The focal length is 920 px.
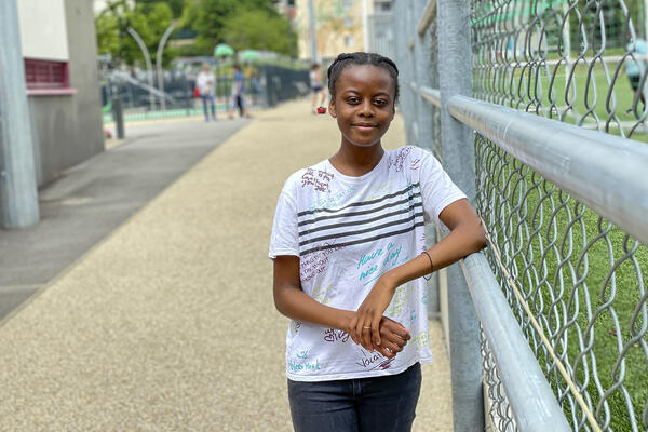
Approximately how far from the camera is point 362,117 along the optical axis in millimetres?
2111

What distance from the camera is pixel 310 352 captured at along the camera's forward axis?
7.36ft

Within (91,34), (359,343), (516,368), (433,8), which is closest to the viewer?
(516,368)

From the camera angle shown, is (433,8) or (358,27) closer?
(433,8)

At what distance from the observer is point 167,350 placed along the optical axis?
5.11 meters

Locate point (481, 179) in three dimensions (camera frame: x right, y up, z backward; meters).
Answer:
(0.48, 0.11, -2.81)

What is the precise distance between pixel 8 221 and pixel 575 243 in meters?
8.22

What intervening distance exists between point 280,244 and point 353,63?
0.46m

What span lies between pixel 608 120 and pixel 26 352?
4709 mm

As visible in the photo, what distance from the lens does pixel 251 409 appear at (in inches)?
165

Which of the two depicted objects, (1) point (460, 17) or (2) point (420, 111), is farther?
(2) point (420, 111)

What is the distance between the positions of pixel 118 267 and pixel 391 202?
5344 millimetres

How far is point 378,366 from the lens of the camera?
7.41 ft

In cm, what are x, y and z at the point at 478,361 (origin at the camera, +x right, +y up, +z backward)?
(47, -44, -277)

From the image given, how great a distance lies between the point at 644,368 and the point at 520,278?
39 centimetres

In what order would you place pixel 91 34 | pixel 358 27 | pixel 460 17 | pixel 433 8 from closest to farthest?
pixel 460 17
pixel 433 8
pixel 91 34
pixel 358 27

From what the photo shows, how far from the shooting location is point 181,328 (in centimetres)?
550

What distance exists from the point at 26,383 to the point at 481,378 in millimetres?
2755

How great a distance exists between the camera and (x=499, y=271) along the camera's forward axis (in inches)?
93.1

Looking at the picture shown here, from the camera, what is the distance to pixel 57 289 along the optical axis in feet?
21.6

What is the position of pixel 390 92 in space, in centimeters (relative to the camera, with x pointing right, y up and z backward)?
(15, 29, -214)

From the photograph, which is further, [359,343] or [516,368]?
[359,343]

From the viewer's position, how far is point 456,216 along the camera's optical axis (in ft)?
6.88
